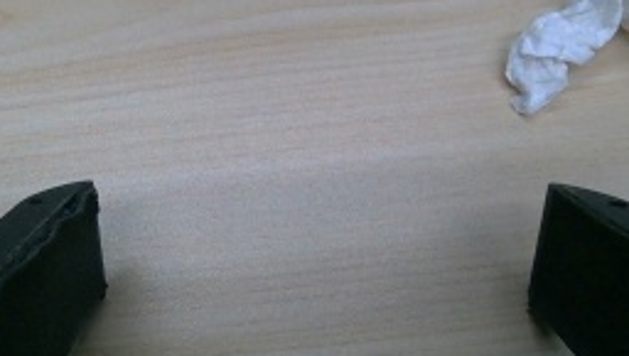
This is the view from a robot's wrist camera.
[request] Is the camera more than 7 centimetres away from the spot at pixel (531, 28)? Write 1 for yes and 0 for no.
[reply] 1
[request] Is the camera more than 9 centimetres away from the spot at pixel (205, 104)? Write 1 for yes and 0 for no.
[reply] 1
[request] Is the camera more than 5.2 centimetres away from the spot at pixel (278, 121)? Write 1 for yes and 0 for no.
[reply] 1
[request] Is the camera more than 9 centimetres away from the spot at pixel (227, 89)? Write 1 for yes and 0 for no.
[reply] 1
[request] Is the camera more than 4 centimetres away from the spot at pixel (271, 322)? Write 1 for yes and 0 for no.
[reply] 1
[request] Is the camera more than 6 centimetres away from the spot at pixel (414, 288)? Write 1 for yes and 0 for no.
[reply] 1
